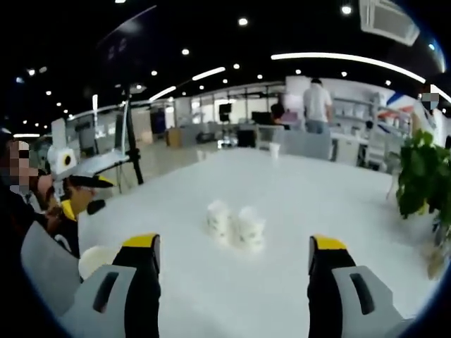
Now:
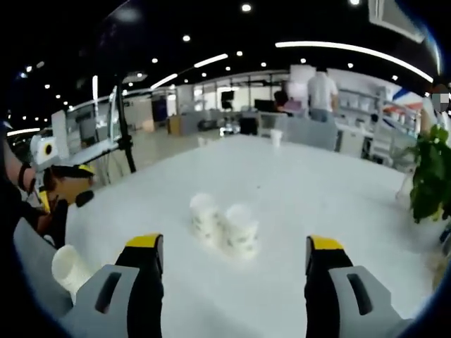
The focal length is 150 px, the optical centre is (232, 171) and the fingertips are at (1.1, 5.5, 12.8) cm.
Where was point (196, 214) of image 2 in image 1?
[213, 216]
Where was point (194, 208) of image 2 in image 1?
[211, 211]
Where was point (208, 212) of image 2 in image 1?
[223, 214]
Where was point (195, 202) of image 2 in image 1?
[212, 206]
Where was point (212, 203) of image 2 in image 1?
[225, 206]
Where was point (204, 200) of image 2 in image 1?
[219, 205]
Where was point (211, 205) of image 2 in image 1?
[225, 208]
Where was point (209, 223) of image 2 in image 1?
[224, 223]
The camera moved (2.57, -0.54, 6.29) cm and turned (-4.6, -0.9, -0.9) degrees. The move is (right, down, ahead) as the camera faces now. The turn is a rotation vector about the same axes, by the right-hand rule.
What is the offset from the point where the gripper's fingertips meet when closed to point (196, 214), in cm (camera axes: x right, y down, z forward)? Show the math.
Match in image 1: (213, 216)
Lens distortion: too large to triangulate
Depth by eye ≈ 23.9 cm
Right of the camera ≈ -6.1 cm
Down from the camera ≈ 7.2 cm
From the fingertips = (right, down, depth) − fingertips = (-6.1, 7.2, 23.9) − (1.1, 5.5, 12.8) = (-7.2, 1.7, 11.1) cm
Between the fingers? no
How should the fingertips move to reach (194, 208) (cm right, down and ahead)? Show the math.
Match in image 1: (211, 211)
Lens distortion: too large to triangulate
Depth by eye ≈ 24.3 cm
Right of the camera ≈ -6.6 cm
Down from the camera ≈ 6.3 cm
From the fingertips = (right, down, depth) − fingertips = (-6.6, 6.3, 24.3) − (1.1, 5.5, 12.8) = (-7.7, 0.8, 11.5) cm
Between the fingers? no
